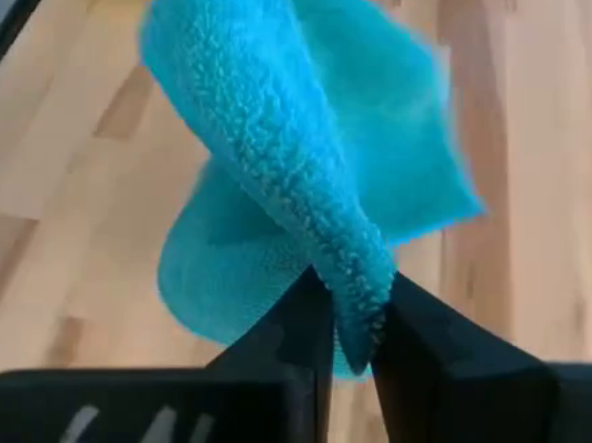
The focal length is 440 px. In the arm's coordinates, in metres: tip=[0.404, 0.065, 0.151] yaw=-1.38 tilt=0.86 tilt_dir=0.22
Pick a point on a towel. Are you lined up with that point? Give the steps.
Towel: at (345, 271)
Spot straight below the gripper: (348, 276)
Offset right in the image ≈ -0.002 m
Offset up in the image ≈ -0.007 m
Image right, in the arm's axes = (cos(yaw), sin(yaw)) = (cos(-1.38), sin(-1.38)) = (0.190, -0.982)
Image up, in the arm's axes = (-sin(yaw), cos(yaw)) = (0.982, 0.190)
Move = offset right · image right + offset up · image up = -0.002 · (0.190, -0.982) + (-0.007) · (0.982, 0.190) = (-0.007, 0.001) m
New position = tip + move = (0.404, 0.065) + (-0.007, 0.001) = (0.397, 0.066) m
Distance to move = √((-0.007)² + 0.001²) = 0.007 m
Lined up (within 0.02 m)? 0.007 < 0.02, so yes
